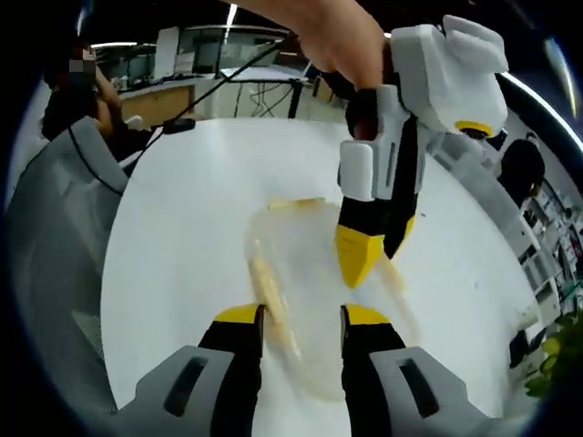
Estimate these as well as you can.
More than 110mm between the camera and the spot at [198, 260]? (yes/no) yes
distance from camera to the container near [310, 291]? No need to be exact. around 206mm
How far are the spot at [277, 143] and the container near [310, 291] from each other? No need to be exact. around 364mm
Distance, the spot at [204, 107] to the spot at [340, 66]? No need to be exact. around 2456mm
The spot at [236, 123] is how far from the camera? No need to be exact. around 498mm
